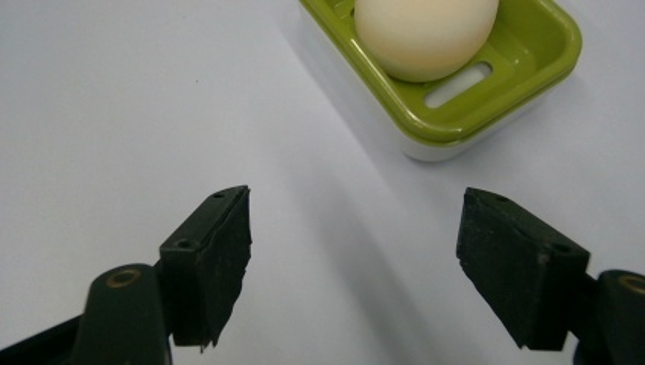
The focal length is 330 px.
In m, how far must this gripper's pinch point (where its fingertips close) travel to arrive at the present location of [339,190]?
0.057

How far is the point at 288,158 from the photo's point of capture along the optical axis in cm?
17.8

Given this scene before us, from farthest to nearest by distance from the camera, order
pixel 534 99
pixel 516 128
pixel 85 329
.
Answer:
pixel 516 128, pixel 534 99, pixel 85 329

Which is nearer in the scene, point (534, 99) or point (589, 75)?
point (534, 99)

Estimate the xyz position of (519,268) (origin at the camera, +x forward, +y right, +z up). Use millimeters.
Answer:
(72, 43, -19)

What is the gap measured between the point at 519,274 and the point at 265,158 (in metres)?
0.135

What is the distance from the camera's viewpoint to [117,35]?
217 millimetres

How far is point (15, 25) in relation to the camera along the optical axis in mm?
231

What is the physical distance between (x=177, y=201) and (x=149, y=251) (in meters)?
0.029

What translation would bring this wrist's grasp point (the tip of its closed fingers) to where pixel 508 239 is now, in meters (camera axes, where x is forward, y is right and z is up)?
(-0.037, 0.034, -0.007)

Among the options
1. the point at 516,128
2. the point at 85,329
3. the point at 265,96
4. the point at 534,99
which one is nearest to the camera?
the point at 85,329

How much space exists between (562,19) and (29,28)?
325 millimetres

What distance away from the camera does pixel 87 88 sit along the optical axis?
208mm

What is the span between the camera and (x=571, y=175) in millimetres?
159

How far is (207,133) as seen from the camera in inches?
7.41

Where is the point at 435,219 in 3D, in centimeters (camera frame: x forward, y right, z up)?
(16.0, 5.5, -1.8)

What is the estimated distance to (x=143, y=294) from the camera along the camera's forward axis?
0.060m

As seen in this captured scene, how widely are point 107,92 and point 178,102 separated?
0.165 ft

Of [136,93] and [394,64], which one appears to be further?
[136,93]

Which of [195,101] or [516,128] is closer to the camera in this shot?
[516,128]

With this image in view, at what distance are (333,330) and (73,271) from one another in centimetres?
14.1

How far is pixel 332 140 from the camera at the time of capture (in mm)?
178

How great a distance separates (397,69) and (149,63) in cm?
15.4

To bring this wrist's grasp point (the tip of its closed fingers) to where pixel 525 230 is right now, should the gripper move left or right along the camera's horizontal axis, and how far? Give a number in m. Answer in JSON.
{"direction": "right", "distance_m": 0.036}

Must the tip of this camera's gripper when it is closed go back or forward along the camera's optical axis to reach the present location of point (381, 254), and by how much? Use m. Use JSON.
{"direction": "forward", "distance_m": 0.046}

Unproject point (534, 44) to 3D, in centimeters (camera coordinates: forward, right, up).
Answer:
(16.7, 10.8, 7.0)

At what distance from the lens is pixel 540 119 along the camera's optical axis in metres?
0.169
